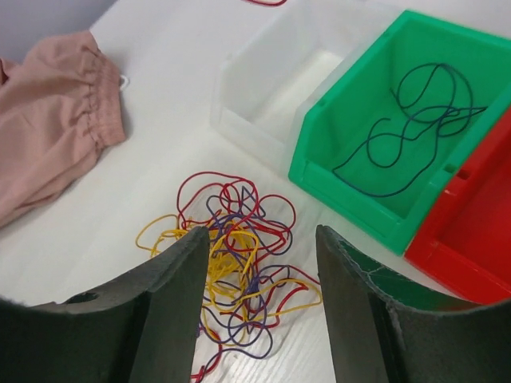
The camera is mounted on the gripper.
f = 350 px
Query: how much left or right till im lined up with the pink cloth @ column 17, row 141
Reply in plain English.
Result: In the left-right direction, the pink cloth @ column 17, row 141 is displaced from the claw by 318 mm left.
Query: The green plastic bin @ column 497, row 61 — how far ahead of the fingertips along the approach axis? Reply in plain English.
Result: The green plastic bin @ column 497, row 61 lies ahead of the gripper tips, along the gripper axis, by 170 mm.
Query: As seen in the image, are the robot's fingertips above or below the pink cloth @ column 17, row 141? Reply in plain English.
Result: The robot's fingertips appear below the pink cloth @ column 17, row 141 in the image.
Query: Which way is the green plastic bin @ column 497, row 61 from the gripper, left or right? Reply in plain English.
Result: To center on the green plastic bin @ column 497, row 61, the arm must translate right.
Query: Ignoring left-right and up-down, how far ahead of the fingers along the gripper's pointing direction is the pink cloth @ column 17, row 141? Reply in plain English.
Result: Looking down the gripper's axis, the fingertips are behind the pink cloth @ column 17, row 141 by 251 mm.
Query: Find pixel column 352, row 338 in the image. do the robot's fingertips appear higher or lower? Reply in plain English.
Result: The robot's fingertips are higher in the image.
